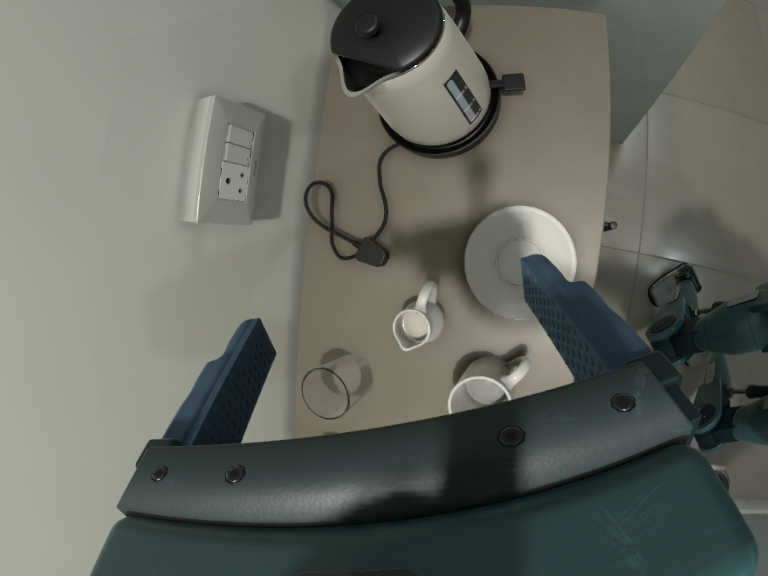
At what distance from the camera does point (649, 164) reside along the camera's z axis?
3.293 ft

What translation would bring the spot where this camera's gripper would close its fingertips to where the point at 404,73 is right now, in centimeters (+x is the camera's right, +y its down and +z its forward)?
(1.6, -20.5, 15.0)

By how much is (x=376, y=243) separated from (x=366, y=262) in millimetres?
31

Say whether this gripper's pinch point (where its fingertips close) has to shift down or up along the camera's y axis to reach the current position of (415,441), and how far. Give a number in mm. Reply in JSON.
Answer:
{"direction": "down", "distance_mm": 17}

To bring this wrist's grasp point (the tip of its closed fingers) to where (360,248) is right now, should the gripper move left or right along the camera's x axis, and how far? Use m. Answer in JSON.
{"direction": "left", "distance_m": 0.036}

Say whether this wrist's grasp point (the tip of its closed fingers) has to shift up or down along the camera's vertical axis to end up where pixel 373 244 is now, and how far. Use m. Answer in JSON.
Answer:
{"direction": "up", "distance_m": 0.070}

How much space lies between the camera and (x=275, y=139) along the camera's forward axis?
0.510 metres

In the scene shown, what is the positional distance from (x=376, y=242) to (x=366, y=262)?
32 mm

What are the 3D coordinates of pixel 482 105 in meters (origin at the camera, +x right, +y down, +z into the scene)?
(0.125, -0.232, 0.423)

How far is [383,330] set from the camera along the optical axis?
567mm

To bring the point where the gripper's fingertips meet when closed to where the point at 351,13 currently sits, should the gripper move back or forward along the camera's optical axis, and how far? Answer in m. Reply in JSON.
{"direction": "forward", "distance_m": 0.150}

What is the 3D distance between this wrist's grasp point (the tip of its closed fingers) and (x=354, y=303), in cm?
43.2

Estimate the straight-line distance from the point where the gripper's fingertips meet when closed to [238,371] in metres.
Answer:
0.065

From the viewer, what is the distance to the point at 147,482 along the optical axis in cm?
6.1

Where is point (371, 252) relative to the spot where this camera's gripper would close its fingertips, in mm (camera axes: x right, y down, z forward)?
(-20, -59, 369)

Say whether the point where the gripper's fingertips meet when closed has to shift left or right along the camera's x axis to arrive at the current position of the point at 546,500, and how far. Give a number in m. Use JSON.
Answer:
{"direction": "right", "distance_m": 0.020}

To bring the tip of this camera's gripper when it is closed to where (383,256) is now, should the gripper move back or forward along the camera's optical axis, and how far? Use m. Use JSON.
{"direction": "forward", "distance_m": 0.363}

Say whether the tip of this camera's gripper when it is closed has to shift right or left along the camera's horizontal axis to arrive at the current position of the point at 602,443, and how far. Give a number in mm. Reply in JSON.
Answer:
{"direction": "right", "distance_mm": 31}

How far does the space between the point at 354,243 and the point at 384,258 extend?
5.3 cm

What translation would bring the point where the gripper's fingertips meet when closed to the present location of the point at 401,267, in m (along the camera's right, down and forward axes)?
(0.023, -0.039, 0.393)
